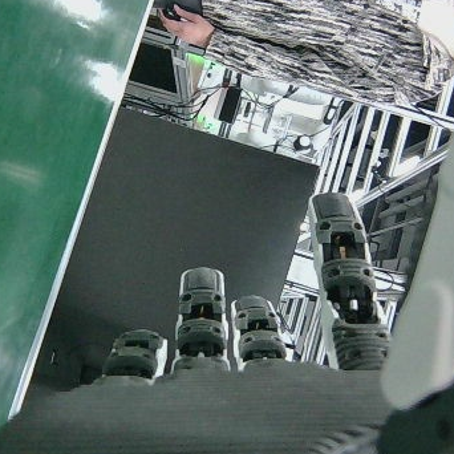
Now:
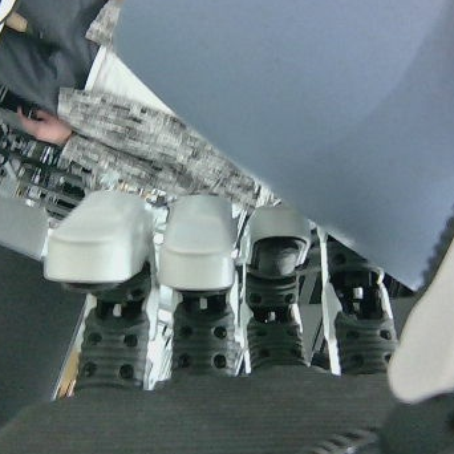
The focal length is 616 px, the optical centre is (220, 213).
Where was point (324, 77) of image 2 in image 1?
out of view
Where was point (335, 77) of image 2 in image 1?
out of view
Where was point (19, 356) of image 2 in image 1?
[246, 253]
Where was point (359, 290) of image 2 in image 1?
moved
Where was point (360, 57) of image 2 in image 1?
out of view
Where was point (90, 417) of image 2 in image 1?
on the gripper
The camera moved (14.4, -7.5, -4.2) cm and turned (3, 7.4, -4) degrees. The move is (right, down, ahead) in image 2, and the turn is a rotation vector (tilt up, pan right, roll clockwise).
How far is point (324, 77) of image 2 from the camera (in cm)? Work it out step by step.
In image 1: out of view, so can't triangulate
Estimated depth ≈ 11.3 cm
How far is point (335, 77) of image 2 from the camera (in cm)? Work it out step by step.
In image 1: out of view, so can't triangulate
Estimated depth ≈ 11.2 cm
